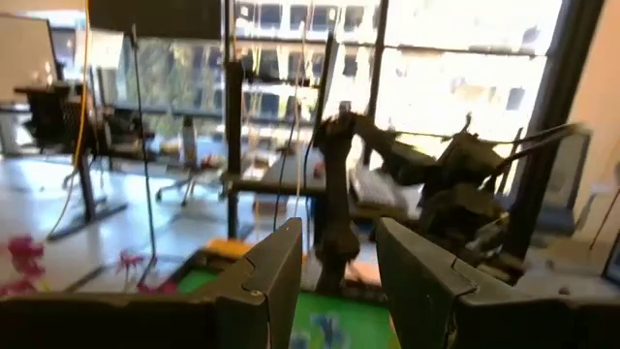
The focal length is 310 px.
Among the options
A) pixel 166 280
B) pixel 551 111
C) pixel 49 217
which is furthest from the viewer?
pixel 49 217

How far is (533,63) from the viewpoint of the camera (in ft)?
10.110

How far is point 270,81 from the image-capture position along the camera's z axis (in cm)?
118.4

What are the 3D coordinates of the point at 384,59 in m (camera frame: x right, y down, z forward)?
(0.746, -1.243, 3.290)

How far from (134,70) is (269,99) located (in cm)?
159.9

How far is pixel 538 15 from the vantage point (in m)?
2.951

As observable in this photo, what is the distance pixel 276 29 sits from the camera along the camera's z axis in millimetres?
3349

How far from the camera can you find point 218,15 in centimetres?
327.8

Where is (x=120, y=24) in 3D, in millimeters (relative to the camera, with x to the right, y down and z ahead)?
(-2108, -1676, 3399)

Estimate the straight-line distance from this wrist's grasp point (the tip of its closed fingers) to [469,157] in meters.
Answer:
0.355

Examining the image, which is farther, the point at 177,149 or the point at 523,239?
the point at 177,149

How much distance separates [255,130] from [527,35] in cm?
293.1

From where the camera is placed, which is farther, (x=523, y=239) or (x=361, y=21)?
(x=361, y=21)

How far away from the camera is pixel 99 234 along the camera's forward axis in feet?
8.625

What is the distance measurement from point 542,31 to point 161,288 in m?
3.797

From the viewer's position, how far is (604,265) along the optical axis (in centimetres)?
251.2

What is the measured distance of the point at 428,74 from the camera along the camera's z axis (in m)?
3.271

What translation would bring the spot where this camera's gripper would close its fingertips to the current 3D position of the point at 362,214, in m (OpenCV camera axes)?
(0.158, 0.106, 0.955)

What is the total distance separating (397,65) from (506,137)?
1.380 metres

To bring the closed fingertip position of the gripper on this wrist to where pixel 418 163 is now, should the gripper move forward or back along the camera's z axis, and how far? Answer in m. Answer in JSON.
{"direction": "forward", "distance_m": 0.368}

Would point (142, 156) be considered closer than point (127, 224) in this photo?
Yes

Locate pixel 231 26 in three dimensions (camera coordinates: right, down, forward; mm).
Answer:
(-869, -1600, 3304)

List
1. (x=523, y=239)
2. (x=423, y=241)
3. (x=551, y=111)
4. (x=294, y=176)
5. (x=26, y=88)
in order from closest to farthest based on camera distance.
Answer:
1. (x=423, y=241)
2. (x=551, y=111)
3. (x=523, y=239)
4. (x=294, y=176)
5. (x=26, y=88)

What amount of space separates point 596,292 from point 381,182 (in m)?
2.161

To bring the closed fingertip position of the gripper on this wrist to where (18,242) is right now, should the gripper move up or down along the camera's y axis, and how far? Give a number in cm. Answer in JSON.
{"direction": "down", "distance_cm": 4.2}

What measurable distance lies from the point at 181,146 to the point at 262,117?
4.789ft

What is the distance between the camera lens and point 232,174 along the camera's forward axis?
1.149 meters
